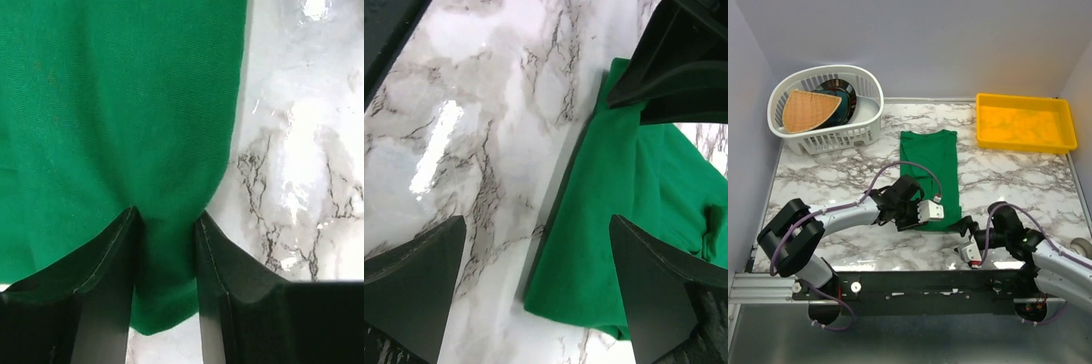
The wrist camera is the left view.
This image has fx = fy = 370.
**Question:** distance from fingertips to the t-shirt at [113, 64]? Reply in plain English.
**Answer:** The t-shirt at [113, 64] is 62 millimeters away.

